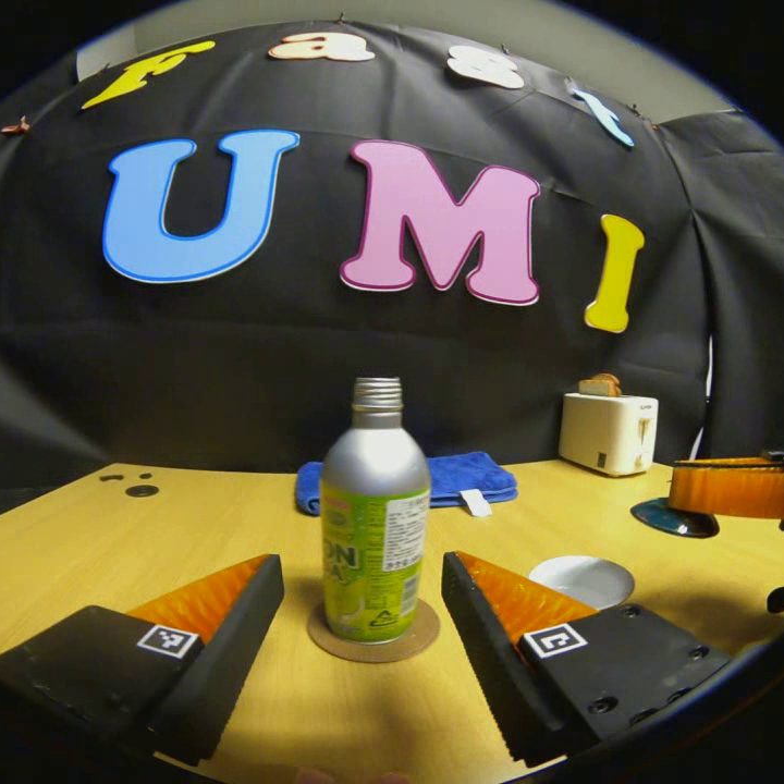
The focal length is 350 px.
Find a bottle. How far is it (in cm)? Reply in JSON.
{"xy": [376, 524], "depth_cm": 17.3}
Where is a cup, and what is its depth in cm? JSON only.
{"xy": [582, 579], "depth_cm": 21.2}
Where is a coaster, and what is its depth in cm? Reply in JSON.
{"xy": [375, 652], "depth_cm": 17.9}
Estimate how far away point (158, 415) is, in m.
0.494
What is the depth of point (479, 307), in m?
0.527
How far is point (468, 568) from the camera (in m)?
0.126
